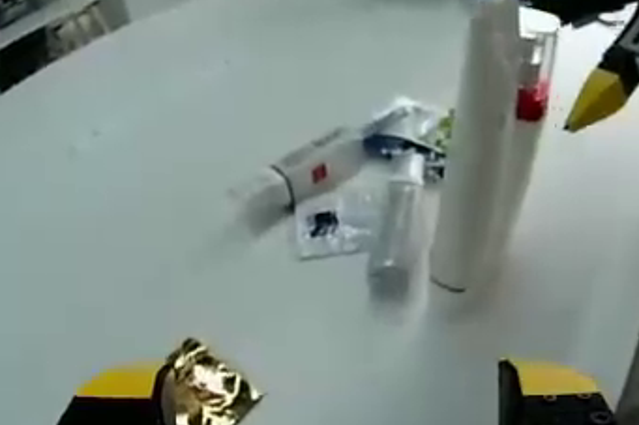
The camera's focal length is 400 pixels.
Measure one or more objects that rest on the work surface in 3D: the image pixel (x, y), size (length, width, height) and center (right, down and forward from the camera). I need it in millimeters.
- clear plastic bottle: [392, 263]; [113, 29, 29]; [60, 2, 282] mm

